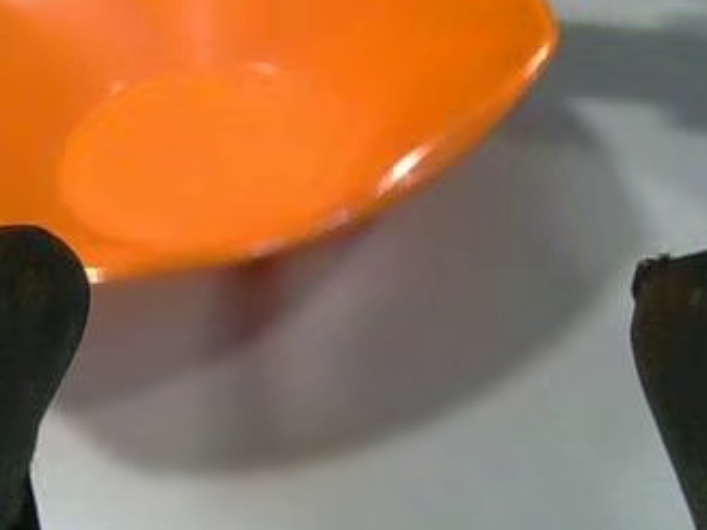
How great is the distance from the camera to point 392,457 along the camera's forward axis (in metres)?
0.215

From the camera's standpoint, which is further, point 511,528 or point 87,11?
point 87,11

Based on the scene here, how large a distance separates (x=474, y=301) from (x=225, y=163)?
91mm

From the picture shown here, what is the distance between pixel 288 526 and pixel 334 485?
0.014 m

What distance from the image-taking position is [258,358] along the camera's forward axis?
233 mm

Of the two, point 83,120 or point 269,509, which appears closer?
point 269,509

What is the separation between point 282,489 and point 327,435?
0.017 m

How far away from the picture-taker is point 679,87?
303mm

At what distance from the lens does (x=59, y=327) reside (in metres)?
0.087

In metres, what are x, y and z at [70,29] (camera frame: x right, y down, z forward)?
(-0.100, -0.083, 0.298)

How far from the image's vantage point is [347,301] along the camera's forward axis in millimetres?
245

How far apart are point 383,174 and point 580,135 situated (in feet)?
0.371

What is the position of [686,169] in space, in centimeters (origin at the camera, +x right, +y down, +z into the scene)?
(10.1, -3.0, 27.7)

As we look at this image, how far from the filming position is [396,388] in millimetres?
227

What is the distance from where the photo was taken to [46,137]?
0.283 meters

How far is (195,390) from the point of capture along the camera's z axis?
228mm

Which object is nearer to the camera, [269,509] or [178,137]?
[269,509]

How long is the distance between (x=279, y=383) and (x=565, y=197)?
4.11 inches

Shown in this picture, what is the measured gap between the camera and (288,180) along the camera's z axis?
0.886 feet

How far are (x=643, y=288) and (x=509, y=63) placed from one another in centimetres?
13.4

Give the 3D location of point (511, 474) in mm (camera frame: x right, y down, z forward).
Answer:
(36, 48, 212)
